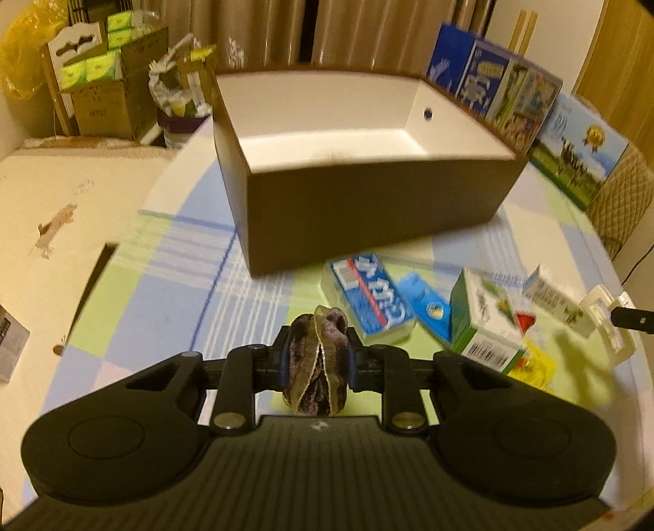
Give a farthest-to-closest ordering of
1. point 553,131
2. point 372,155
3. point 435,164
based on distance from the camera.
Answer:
point 553,131
point 372,155
point 435,164

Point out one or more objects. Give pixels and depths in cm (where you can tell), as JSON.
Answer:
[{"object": "velvet scrunchie", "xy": [317, 368], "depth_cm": 11.2}, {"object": "flat blue packet", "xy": [425, 306], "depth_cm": 28.1}, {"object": "blue-labelled clear case", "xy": [370, 302]}, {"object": "checked tablecloth", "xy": [172, 285], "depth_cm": 25.7}, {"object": "open brown box", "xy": [360, 171], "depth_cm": 21.7}, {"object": "green-and-white medicine box", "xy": [482, 331], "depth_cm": 19.5}]

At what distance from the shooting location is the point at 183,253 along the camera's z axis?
282 mm

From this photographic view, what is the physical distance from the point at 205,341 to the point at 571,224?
63.8cm

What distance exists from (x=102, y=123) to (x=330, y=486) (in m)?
1.23

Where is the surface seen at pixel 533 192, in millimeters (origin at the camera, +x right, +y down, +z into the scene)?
(420, -132, 481)

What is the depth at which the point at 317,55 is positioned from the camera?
1237 mm

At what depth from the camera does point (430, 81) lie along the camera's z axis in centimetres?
41.2

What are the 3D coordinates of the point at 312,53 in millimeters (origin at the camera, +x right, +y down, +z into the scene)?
(-34, -1003, 1240)

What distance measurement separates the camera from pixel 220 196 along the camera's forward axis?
0.34 metres

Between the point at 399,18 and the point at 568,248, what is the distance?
4.205ft

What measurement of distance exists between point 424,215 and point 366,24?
132.3 centimetres

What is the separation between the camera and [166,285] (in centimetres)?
25.5

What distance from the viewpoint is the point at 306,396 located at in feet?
0.36

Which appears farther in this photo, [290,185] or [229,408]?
[290,185]

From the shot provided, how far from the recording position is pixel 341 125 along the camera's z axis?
0.46 m

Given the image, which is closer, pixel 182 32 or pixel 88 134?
pixel 88 134

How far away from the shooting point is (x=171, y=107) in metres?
0.86
